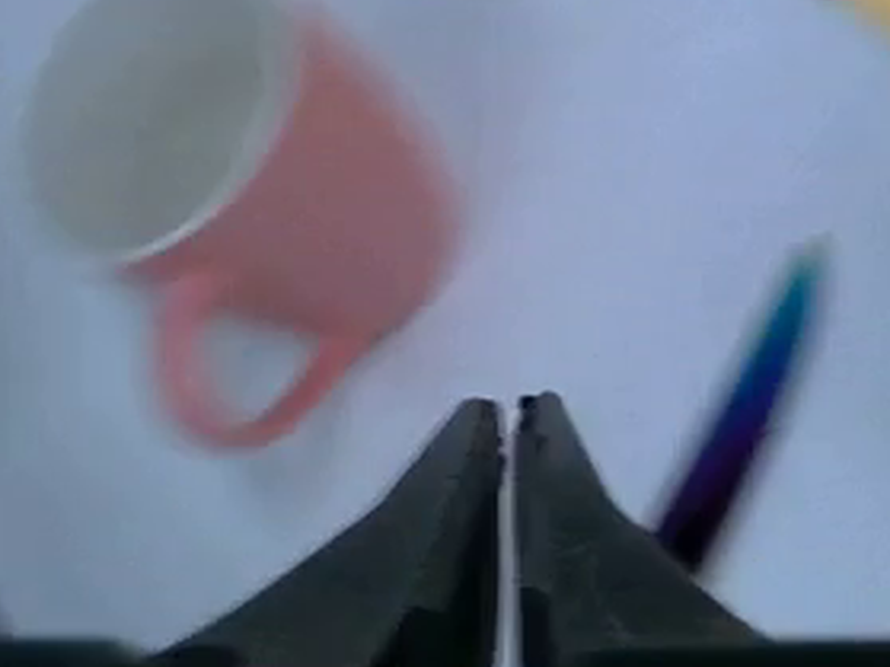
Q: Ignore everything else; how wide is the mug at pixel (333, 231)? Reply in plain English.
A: roughly 3.1 inches
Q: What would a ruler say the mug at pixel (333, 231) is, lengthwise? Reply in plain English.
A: 4.5 inches, roughly.
